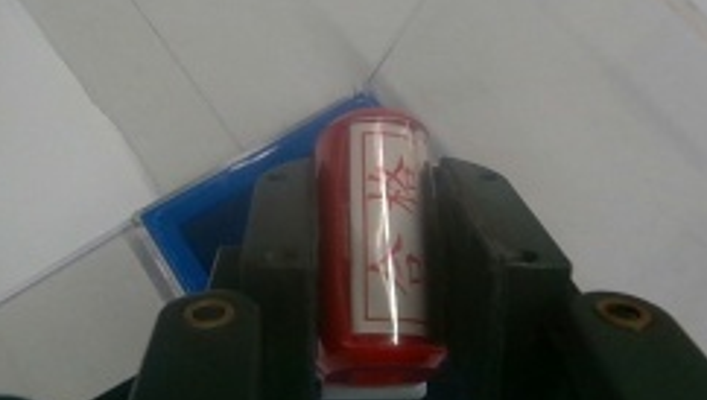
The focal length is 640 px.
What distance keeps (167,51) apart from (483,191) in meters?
0.165

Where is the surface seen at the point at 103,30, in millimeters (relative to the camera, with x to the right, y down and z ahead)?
(-91, -61, 223)

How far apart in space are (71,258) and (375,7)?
0.142 m

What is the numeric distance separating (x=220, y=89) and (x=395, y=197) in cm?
14.3

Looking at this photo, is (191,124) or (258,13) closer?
(191,124)

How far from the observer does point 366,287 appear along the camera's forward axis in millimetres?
88

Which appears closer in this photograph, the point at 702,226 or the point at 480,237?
the point at 480,237

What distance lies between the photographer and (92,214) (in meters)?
0.195

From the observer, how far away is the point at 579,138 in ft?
0.710

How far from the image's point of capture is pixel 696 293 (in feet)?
0.692

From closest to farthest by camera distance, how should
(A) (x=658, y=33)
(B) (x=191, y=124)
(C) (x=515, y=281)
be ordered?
1. (C) (x=515, y=281)
2. (A) (x=658, y=33)
3. (B) (x=191, y=124)

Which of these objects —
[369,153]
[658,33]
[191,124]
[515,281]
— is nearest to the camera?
[515,281]

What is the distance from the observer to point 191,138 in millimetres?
211

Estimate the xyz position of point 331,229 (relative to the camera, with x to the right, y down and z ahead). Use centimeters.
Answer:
(-0.3, 0.4, 9.3)

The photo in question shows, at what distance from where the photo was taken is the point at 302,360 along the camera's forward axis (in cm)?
7.7

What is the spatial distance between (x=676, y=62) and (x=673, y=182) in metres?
0.045

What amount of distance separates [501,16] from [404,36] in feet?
0.142

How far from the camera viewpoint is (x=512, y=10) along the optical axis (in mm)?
192

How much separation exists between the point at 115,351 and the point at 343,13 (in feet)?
0.474

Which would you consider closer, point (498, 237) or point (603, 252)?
point (498, 237)

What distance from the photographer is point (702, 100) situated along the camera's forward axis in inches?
7.38

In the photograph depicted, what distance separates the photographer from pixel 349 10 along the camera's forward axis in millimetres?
241

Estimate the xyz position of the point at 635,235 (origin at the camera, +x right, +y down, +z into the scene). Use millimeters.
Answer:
(94, 12, 217)
